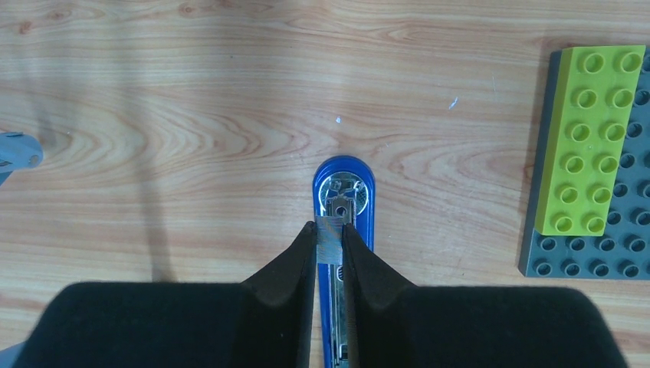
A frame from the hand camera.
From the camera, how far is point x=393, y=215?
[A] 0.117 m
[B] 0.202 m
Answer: B
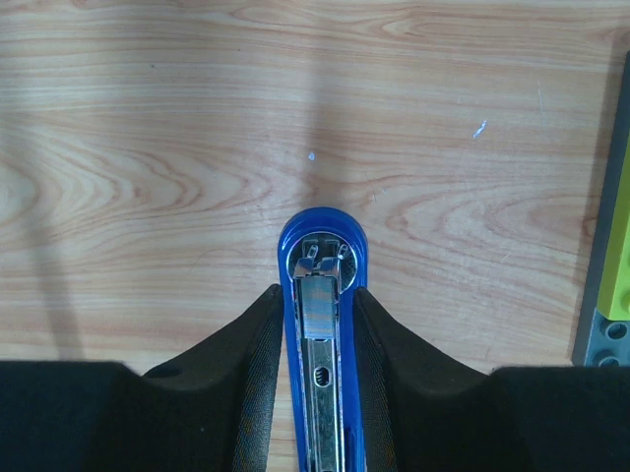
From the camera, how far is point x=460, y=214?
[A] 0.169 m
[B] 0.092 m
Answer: A
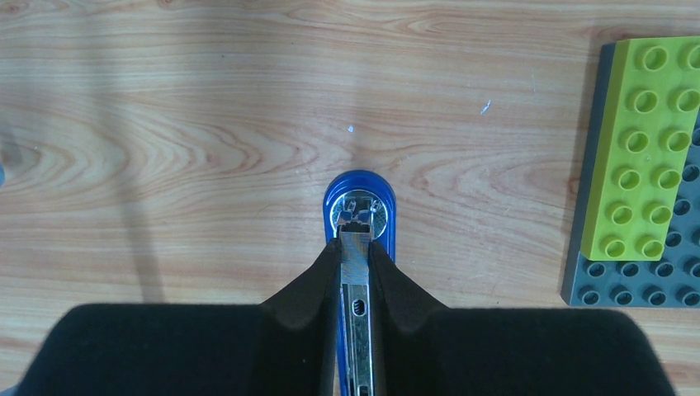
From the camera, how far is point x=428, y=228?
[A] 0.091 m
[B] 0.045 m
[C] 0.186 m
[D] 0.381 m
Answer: C
